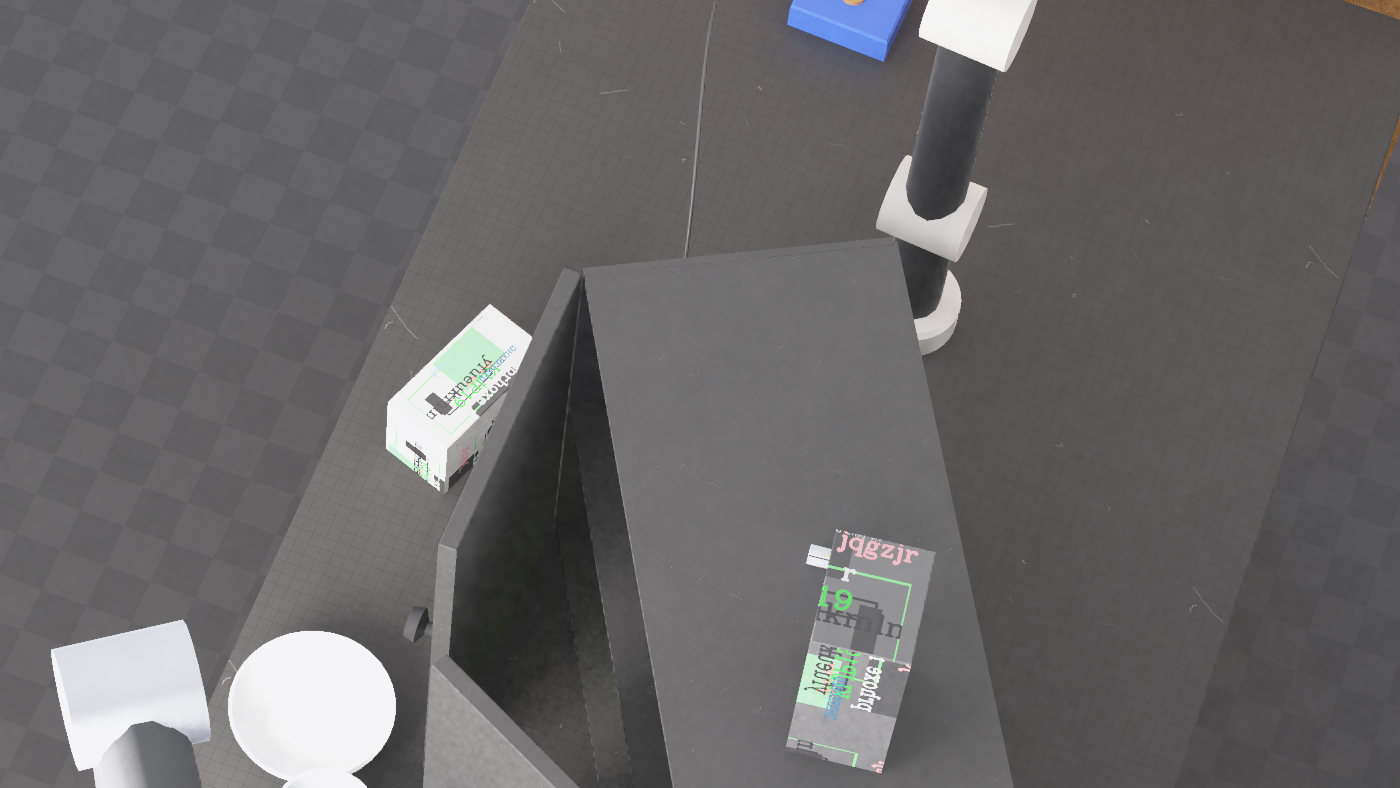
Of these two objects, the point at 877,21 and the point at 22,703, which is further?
the point at 22,703

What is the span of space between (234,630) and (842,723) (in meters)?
1.564

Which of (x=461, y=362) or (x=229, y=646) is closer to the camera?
(x=461, y=362)

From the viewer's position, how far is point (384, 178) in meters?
4.840

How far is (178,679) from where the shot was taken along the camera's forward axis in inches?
112.42

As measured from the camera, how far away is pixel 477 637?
11.425 feet

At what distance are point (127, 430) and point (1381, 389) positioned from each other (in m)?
1.304

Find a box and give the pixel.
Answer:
(456, 399)

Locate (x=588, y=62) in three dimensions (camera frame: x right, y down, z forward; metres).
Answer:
(-0.095, -0.281, 3.898)

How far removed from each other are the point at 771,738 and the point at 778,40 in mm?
929

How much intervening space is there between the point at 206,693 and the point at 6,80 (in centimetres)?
74.9

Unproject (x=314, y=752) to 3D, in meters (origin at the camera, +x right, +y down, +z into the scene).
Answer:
(-0.299, 0.278, 3.563)

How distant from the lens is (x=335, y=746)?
356.7 centimetres

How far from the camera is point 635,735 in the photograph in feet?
11.075

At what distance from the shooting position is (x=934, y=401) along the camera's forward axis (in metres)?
3.765

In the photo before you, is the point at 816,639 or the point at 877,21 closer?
the point at 816,639

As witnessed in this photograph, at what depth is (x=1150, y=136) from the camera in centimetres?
390.8

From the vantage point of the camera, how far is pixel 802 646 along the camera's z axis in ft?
10.517
